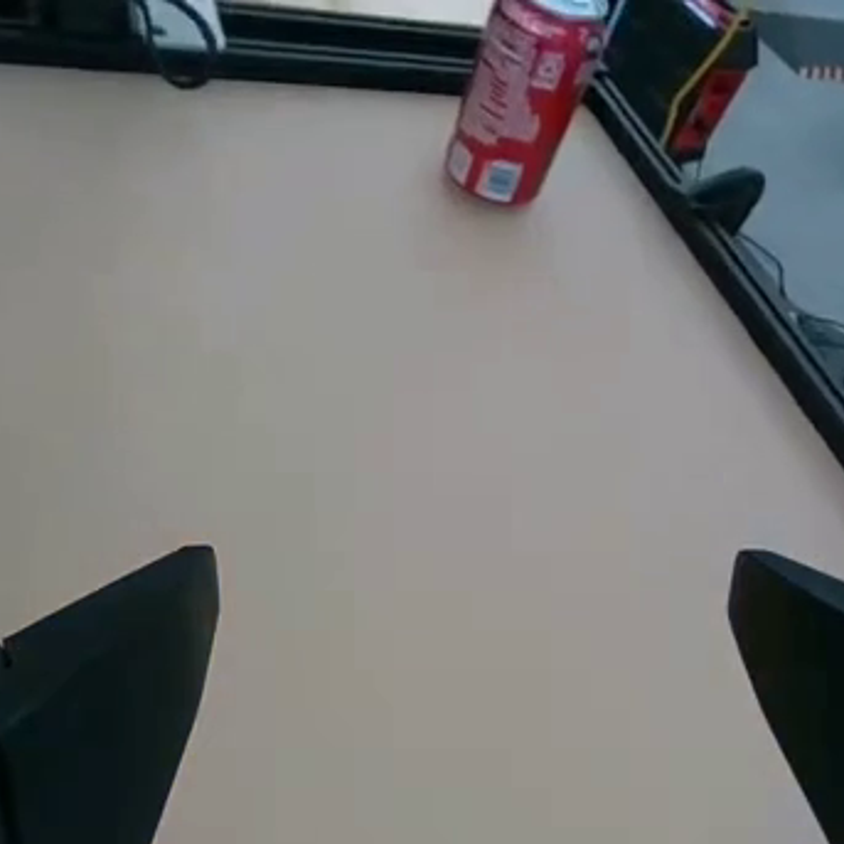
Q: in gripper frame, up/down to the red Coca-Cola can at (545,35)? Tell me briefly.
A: 11.5 cm up relative to the gripper axis.
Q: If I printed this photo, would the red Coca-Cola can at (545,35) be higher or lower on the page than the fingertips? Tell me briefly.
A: In the photo, the red Coca-Cola can at (545,35) appears higher than the fingertips.
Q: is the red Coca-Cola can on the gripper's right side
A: yep
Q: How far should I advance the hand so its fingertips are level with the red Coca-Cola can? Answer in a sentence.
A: That'd be 37.2 cm.
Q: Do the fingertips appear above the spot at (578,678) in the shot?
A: Yep.
